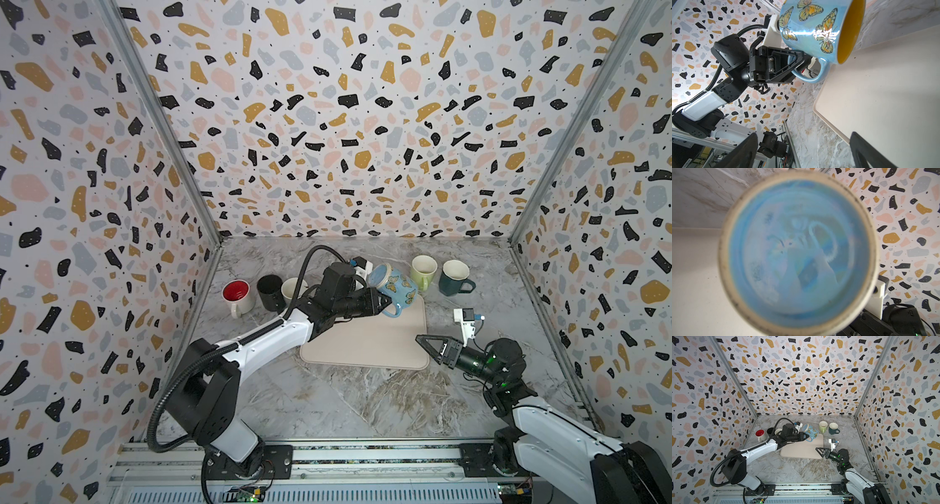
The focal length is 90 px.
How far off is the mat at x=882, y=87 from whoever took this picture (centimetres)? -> 22.0
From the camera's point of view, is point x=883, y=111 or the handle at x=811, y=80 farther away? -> point x=883, y=111
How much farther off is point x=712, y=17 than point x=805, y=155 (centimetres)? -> 30.3
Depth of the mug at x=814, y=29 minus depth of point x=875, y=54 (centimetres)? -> -15.8
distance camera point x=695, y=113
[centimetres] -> 29.0
